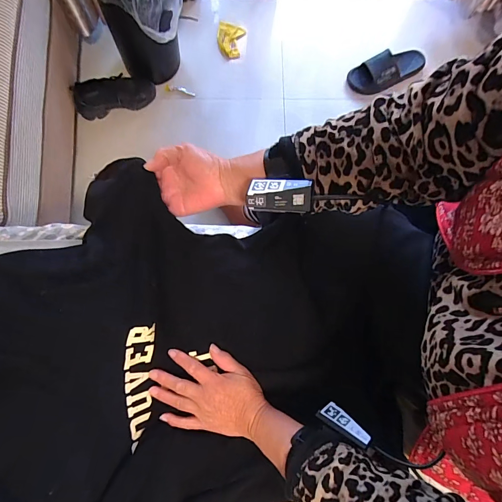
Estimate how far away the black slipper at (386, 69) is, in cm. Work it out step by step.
Edge pixels: (348, 88), (421, 52)
Actual size parallel to the image plane: about 27.6 cm
Apparent size = sqrt((421 - 348)^2 + (88 - 52)^2) = 81 px
Focal length: about 310 px
Distance from the camera = focal length * actual size / apparent size = 310 * 27.6 / 81 = 105.6 cm
